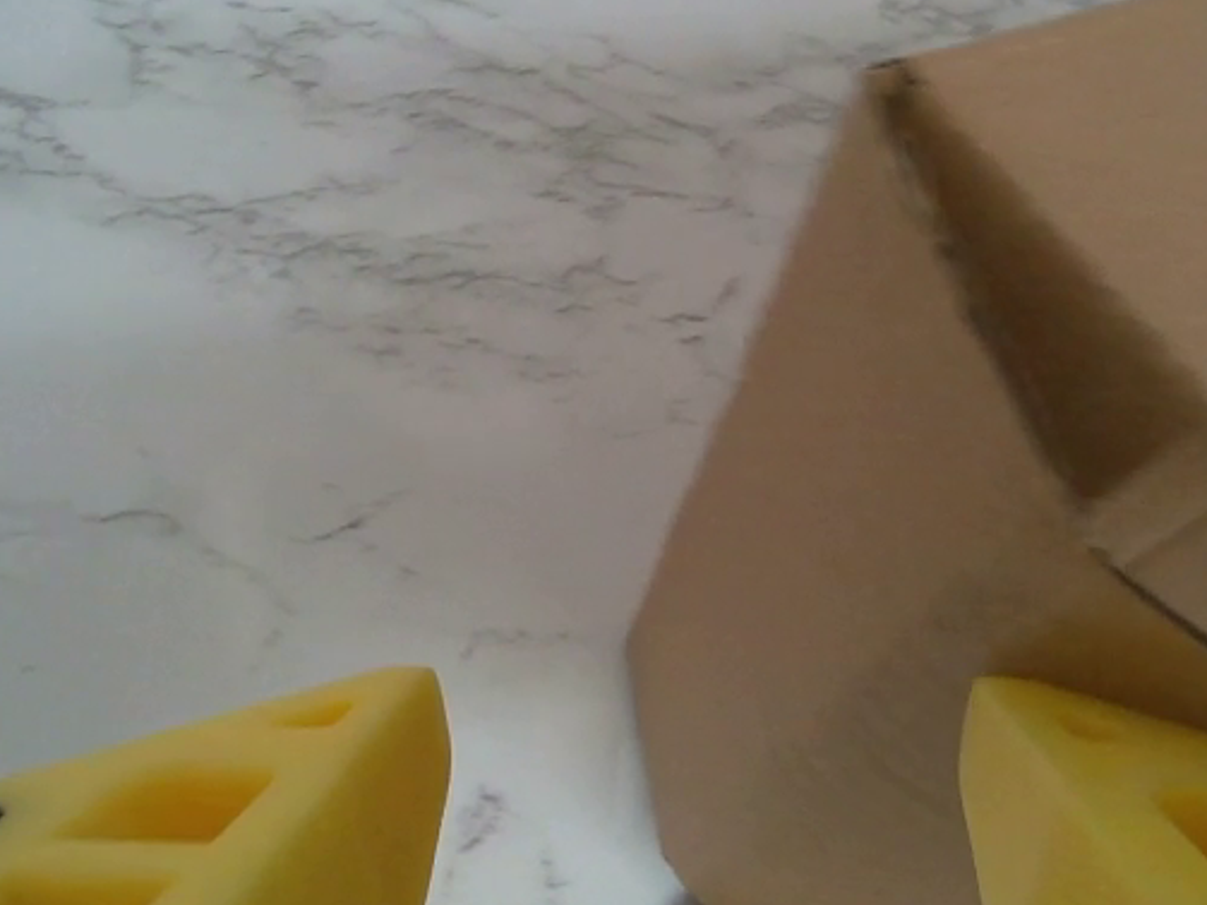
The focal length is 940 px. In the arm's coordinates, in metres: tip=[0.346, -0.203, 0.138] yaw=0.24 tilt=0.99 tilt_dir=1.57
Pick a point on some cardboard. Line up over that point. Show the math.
Cardboard: at (1100, 289)
Spot straight below the gripper: (506, 792)
Error right in the image ≈ 0.028 m
Error up in the image ≈ 0.038 m
Image right, in the arm's axes = (cos(yaw), sin(yaw)) = (cos(0.24), sin(0.24)) = (0.971, 0.238)
Image up, in the arm's axes = (-sin(yaw), cos(yaw)) = (-0.238, 0.971)
Move = error right × image right + error up × image up = 0.028 × (0.971, 0.238) + 0.038 × (-0.238, 0.971) = (0.018, 0.044) m
Goal = tip + move = (0.346, -0.203) + (0.018, 0.044) = (0.364, -0.159) m
Distance to move = √(0.018² + 0.044²) = 0.048 m
Lined up before moving (within 0.02 m)? 0.048 ≥ 0.02, so no
